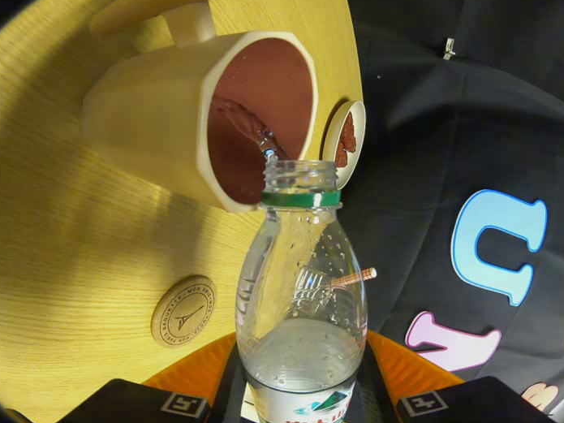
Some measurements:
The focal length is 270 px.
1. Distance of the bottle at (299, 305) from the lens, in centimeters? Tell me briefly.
The depth of the bottle at (299, 305) is 9.1 cm.
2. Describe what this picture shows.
A gripper holds an open clear plastic bottle and pours liquid from it into a mug, with a round disc and a small dish nearby on a yellow wooden surface and letter shapes on a black cloth.
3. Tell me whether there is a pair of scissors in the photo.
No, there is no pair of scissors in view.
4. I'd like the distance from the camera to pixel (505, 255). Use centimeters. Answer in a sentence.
In this image, the depth of pixel (505, 255) is roughly 48.4 cm.
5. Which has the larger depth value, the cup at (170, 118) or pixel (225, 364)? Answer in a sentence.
Comparing how far the cup at (170, 118) and pixel (225, 364) are from the camera, the farther is pixel (225, 364).
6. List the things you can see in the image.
I can see a clear bottle, a mug, a round brown disc, a small white dish with reddish-brown contents, a blue letter shape, a pink letter shape and the gripper's fingers.
